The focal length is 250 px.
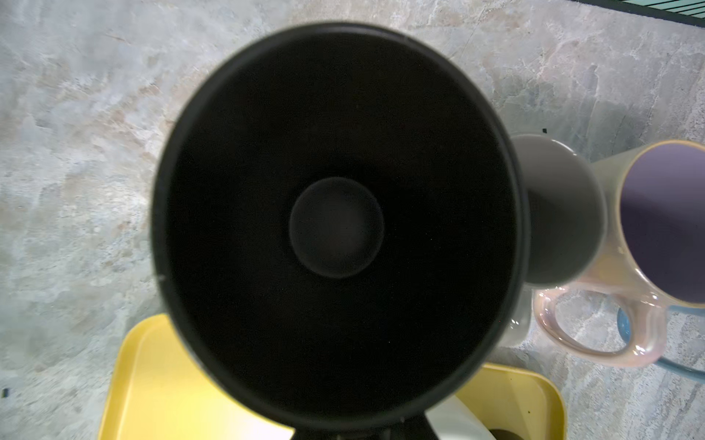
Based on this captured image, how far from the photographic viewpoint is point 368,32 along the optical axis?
0.061m

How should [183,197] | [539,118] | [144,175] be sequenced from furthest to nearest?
1. [539,118]
2. [144,175]
3. [183,197]

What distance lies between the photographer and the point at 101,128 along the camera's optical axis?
23.4 cm

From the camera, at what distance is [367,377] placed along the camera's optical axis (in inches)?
2.89

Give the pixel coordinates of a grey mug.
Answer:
(561, 213)

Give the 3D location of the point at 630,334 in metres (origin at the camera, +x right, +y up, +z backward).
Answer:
(0.158, -0.066, -0.146)

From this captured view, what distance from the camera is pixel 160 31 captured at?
249 millimetres

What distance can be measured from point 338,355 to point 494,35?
33.6 cm

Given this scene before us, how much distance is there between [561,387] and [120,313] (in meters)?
0.405

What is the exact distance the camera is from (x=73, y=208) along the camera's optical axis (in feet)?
0.735

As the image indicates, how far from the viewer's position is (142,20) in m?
0.250

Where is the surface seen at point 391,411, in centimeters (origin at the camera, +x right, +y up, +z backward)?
(0.7, -4.1, -5.6)

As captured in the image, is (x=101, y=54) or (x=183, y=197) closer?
(x=183, y=197)

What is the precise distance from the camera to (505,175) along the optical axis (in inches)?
2.50

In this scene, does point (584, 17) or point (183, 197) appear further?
point (584, 17)

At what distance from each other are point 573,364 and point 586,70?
0.293 metres

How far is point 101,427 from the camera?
19.2 centimetres

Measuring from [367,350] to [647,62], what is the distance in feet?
1.419
